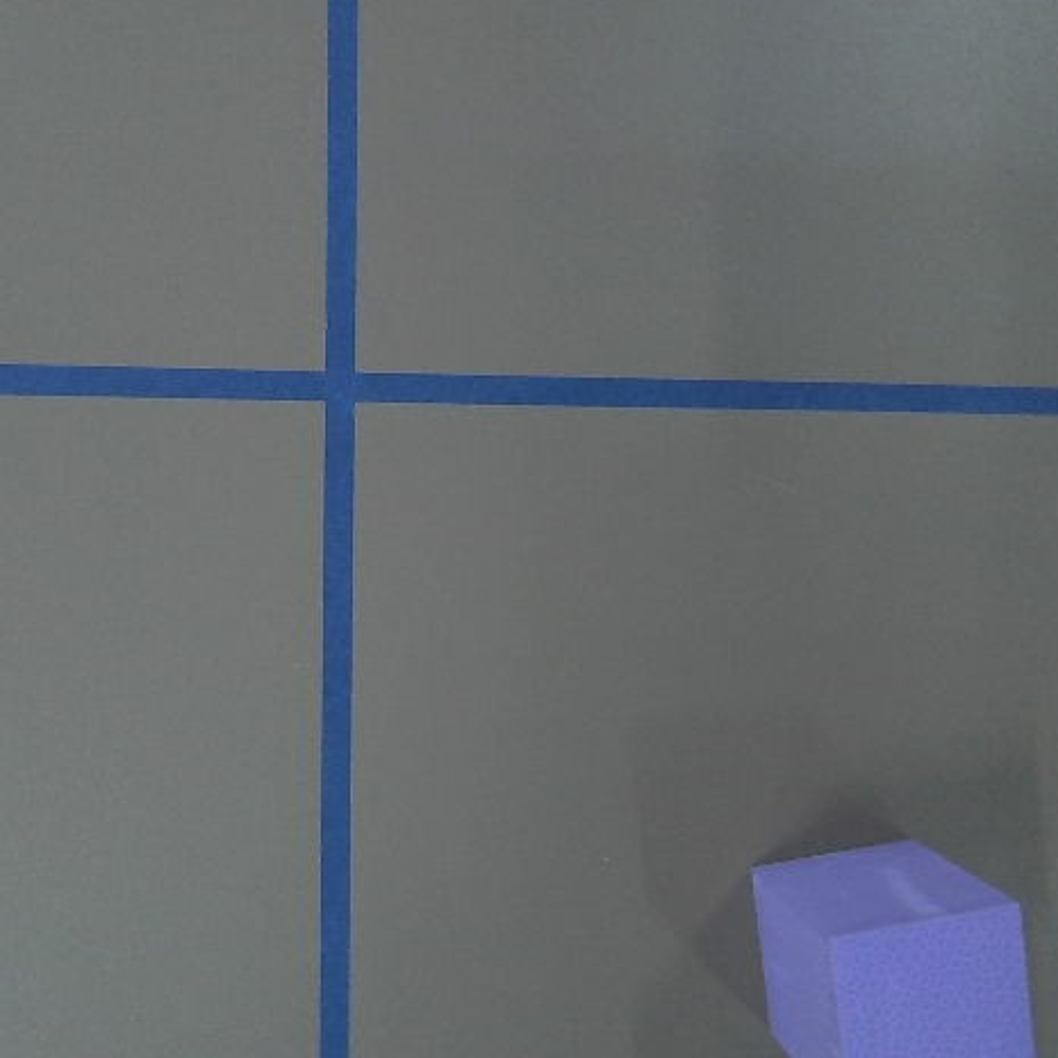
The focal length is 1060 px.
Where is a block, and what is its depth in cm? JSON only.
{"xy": [895, 956], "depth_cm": 31.3}
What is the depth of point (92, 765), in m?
0.350
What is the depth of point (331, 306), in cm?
35.4
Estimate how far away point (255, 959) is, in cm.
35.6
